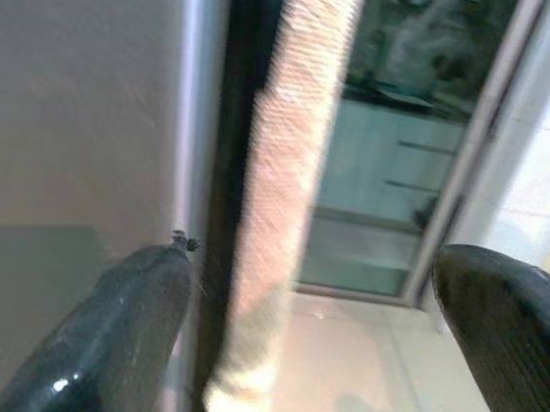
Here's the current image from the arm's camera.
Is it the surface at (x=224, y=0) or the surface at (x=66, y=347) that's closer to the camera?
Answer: the surface at (x=66, y=347)
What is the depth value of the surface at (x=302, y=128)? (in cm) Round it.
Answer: around 11 cm
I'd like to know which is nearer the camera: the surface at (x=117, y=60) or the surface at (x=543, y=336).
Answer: the surface at (x=543, y=336)
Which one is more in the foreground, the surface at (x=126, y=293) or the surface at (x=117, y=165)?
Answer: the surface at (x=126, y=293)
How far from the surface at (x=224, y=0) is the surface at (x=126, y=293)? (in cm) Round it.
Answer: around 7 cm
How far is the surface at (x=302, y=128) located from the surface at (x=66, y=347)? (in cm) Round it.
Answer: around 8 cm
